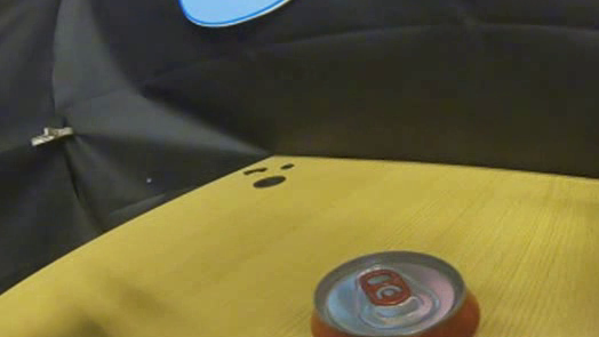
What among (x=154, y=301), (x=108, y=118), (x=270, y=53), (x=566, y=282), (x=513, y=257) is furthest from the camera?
(x=108, y=118)

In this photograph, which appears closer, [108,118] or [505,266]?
[505,266]

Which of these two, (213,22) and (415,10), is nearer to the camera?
(415,10)

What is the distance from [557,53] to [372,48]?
28.4cm

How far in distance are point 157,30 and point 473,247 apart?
34.05 inches

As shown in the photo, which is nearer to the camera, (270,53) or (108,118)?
(270,53)

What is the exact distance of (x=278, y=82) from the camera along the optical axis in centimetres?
71.6

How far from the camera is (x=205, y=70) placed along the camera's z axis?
819mm

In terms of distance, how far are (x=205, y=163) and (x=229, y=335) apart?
2.279ft

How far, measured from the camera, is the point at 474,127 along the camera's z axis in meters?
0.505

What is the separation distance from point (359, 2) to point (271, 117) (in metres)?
0.339

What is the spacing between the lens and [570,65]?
35.5 centimetres

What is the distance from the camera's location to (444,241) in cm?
38.9

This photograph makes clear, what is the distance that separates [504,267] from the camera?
12.28 inches

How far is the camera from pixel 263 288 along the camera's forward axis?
1.265 feet

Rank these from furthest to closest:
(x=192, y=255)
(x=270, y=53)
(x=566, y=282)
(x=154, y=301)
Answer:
(x=270, y=53) > (x=192, y=255) > (x=154, y=301) > (x=566, y=282)

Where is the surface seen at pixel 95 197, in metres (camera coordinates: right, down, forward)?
(-0.592, 0.060, 0.918)

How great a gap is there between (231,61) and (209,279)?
53.1 centimetres

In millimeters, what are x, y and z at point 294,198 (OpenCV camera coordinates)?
(-9, 57, 628)

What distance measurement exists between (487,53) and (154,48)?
75.9 cm

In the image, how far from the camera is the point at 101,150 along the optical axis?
2.921 ft

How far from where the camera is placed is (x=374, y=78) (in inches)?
22.74

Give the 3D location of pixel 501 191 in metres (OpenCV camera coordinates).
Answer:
(0.297, 0.032, 0.478)
